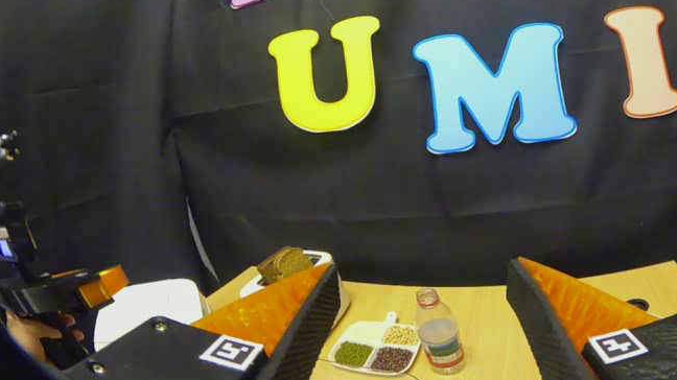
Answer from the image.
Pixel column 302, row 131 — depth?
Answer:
86.9 centimeters
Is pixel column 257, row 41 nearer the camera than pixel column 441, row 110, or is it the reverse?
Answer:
pixel column 441, row 110
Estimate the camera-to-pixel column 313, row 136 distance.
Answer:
85.9 centimeters
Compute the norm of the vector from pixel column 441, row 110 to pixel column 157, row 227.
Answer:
103.1 centimeters
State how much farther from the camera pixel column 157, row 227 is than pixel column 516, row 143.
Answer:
43.5 centimeters
